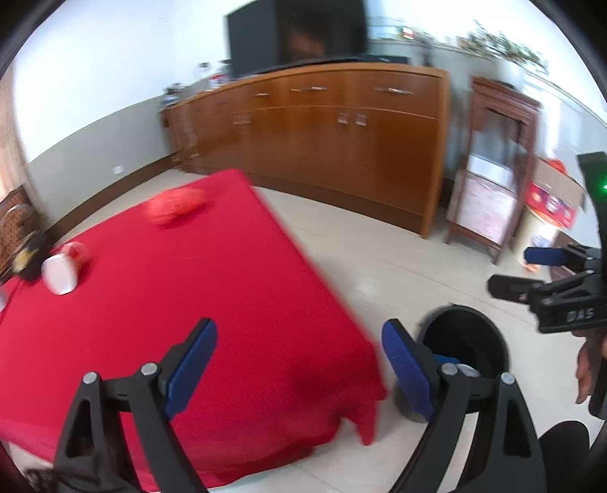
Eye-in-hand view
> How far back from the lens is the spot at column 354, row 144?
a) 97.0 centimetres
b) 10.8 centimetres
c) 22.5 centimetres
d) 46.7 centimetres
a)
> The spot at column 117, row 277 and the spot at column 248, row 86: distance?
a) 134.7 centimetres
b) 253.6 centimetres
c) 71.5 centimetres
a)
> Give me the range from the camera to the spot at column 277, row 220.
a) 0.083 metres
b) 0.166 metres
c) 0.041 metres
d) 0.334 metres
d)
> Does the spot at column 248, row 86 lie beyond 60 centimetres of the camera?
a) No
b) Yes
b)
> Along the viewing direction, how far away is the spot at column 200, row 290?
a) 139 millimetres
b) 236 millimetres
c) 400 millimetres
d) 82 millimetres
b)
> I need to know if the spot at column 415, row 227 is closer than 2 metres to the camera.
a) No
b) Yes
b)
